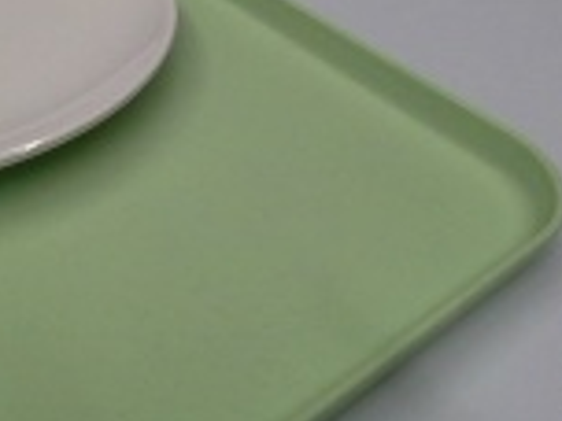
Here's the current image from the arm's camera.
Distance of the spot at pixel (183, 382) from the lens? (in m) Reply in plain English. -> 0.191 m, roughly.
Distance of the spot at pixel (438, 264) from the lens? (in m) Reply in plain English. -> 0.231 m, roughly.
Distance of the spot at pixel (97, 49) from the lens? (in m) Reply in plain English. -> 0.276 m, roughly.
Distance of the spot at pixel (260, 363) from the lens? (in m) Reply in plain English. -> 0.198 m, roughly.
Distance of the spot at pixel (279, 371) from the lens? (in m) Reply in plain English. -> 0.197 m, roughly.
